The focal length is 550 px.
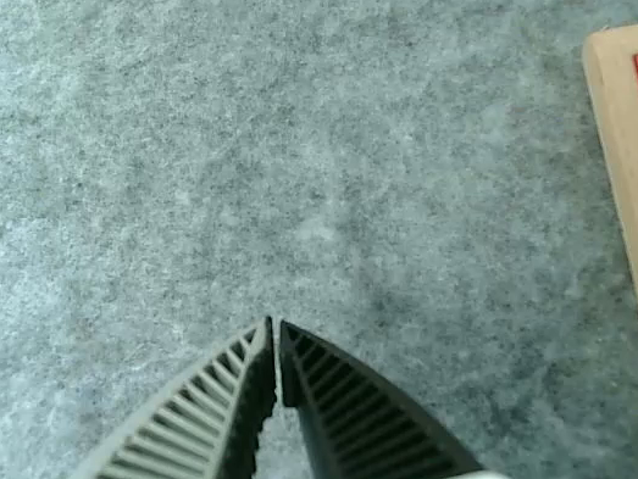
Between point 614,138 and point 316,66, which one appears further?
point 316,66

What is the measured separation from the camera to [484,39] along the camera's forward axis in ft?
0.534

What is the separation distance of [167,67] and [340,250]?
8.5 centimetres

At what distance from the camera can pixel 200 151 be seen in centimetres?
16.7

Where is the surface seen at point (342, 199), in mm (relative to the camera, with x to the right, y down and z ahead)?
(6, -11, 153)

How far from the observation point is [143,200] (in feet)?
0.541

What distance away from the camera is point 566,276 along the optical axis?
135 mm

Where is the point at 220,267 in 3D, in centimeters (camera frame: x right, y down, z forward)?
(-2.7, 0.8, 15.3)

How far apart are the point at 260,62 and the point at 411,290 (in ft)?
0.284

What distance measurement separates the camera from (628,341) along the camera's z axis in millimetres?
128

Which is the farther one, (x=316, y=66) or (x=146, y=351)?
(x=316, y=66)

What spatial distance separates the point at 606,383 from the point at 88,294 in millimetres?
137

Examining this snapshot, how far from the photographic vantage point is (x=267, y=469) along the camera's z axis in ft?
0.444

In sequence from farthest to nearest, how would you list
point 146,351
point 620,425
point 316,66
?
point 316,66
point 146,351
point 620,425

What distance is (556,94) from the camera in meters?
0.153

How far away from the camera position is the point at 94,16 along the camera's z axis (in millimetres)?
194

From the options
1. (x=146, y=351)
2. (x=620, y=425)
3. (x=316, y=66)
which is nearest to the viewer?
(x=620, y=425)

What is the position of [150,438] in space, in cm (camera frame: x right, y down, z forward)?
(-2.8, 3.3, 9.1)

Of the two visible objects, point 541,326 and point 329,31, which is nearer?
point 541,326

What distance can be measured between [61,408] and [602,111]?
163 millimetres

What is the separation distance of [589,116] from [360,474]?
0.117 metres

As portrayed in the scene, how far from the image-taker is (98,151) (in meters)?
0.174

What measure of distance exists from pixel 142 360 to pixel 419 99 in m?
0.106
